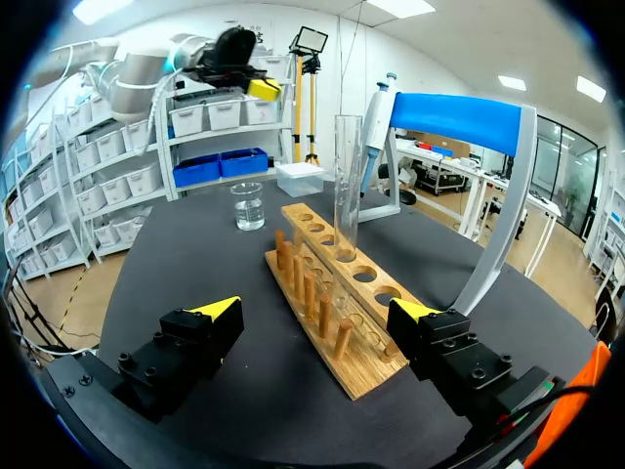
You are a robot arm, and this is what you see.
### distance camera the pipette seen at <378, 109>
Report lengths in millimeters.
approx. 283 millimeters

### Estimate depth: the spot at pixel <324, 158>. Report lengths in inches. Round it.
approx. 100 inches

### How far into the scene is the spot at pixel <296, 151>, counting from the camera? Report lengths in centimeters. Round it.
approx. 171 centimeters

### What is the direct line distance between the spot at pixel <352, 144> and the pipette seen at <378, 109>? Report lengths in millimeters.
approx. 214 millimeters

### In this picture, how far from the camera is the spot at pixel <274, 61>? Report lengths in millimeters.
approx. 1318 millimeters

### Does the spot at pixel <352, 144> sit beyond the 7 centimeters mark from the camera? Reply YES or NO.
YES

